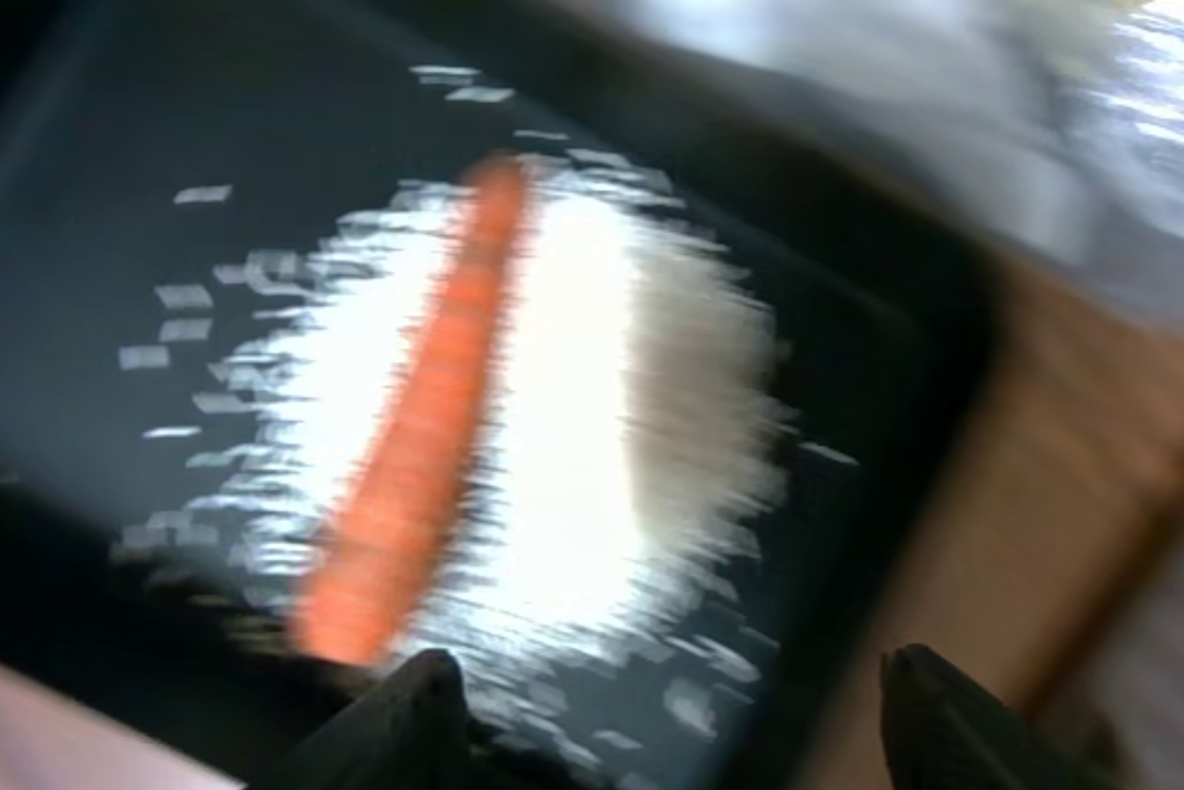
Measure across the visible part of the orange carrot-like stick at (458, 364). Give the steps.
Physical size: about 12.7 cm
Edge pixels: (337, 657), (528, 196)
Size in pixels = sqrt((528 - 337)^2 + (657 - 196)^2) = 499 px
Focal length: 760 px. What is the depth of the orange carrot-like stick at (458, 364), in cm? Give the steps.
Distance from the camera = focal length * physical size / size in pixels = 760 * 12.7 / 499 = 19.3 cm
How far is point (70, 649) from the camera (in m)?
0.172
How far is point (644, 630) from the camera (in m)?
0.208
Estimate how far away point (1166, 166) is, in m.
0.224
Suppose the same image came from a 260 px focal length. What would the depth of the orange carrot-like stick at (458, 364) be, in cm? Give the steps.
Distance from the camera = focal length * physical size / size in pixels = 260 * 12.7 / 499 = 6.6 cm
